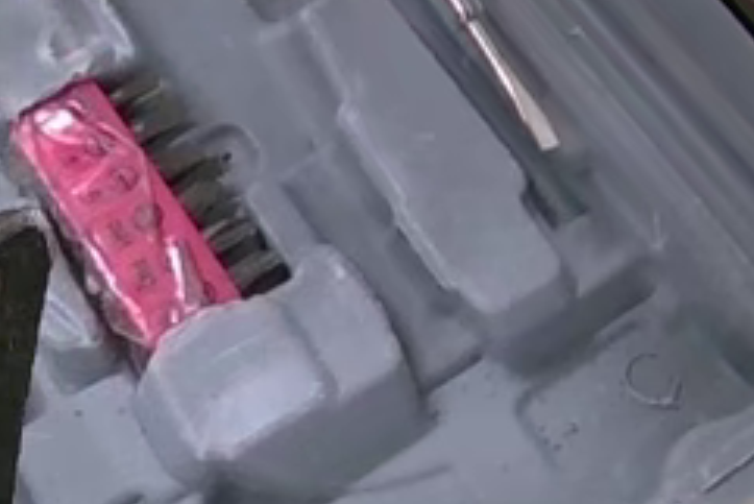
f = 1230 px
What does the pink bit strip @ (154, 270) measure across? Use mm.

17 mm

Work out how far the pink bit strip @ (154, 270) is from the camera's viewpoint.
1) 85 mm
2) 185 mm
3) 402 mm
4) 870 mm

2)

